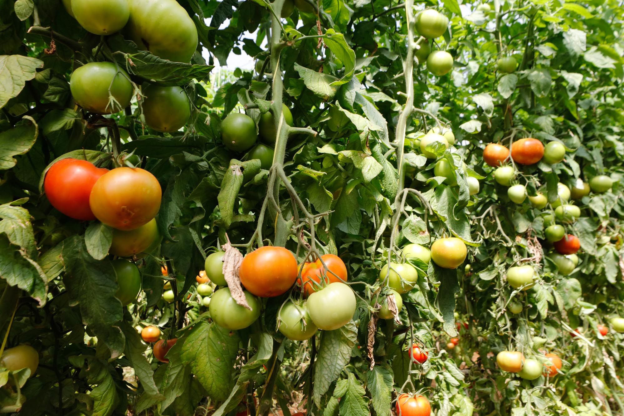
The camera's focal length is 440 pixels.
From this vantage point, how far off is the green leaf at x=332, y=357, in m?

That's 0.580 metres.

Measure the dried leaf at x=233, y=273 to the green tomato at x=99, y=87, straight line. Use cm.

Best guess: 25.6 centimetres.

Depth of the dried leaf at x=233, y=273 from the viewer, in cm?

Roughly 53.7 centimetres from the viewpoint.

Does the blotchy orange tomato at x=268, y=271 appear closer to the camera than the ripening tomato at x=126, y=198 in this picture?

no

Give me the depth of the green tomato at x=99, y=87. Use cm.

46.7 centimetres.

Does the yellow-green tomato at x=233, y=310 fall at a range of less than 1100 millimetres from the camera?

yes

